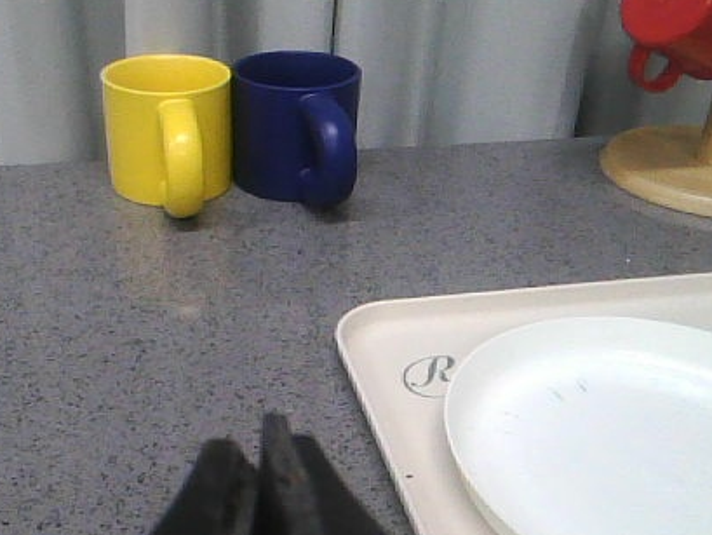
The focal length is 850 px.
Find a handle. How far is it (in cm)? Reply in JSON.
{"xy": [326, 182], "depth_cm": 54.8}
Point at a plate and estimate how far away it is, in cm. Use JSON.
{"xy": [631, 450], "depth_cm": 37.2}
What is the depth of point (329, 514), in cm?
9.4
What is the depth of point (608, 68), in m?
0.689
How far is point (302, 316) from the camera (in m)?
0.468
